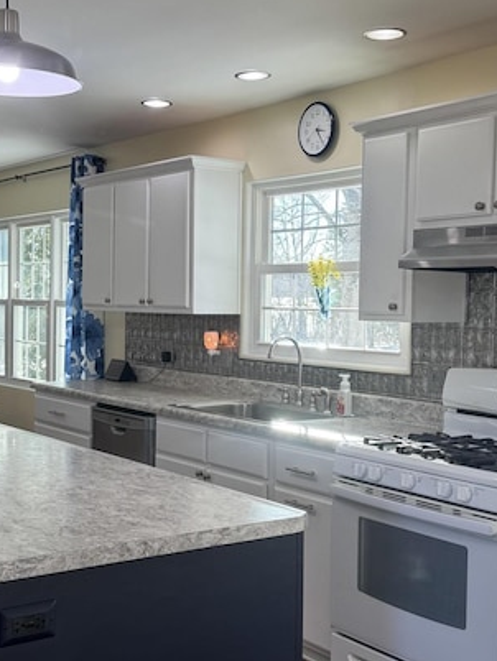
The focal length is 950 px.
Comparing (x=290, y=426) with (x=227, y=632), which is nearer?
(x=227, y=632)

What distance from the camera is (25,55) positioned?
7.99ft

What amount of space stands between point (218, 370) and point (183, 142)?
144 cm

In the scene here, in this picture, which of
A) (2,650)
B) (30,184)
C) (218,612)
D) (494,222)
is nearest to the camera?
(2,650)

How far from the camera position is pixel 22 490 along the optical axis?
242cm

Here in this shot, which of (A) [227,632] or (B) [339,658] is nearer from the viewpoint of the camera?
(A) [227,632]

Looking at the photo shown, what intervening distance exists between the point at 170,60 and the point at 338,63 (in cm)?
74

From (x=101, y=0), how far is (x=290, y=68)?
3.69ft

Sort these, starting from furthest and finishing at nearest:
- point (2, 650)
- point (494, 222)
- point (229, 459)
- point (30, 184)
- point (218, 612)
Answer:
point (30, 184) > point (229, 459) > point (494, 222) > point (218, 612) > point (2, 650)

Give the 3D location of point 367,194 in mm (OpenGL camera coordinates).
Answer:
(498, 570, -3995)

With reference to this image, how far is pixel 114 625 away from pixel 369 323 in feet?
8.99

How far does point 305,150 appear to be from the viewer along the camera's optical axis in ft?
15.7

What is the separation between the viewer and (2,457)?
2.95 meters

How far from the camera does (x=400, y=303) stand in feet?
12.6

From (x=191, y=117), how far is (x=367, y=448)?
2.77 meters

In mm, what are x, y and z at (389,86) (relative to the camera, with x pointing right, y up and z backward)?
(641, 1118, -4354)

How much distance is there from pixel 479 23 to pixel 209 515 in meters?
2.32

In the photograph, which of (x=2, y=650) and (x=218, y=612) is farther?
(x=218, y=612)

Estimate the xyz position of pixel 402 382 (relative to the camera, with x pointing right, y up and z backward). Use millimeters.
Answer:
(680, -229, -4237)

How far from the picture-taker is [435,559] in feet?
10.2

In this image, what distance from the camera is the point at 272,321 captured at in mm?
5117

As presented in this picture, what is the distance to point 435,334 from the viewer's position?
4063 millimetres

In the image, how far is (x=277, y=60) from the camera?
412 centimetres
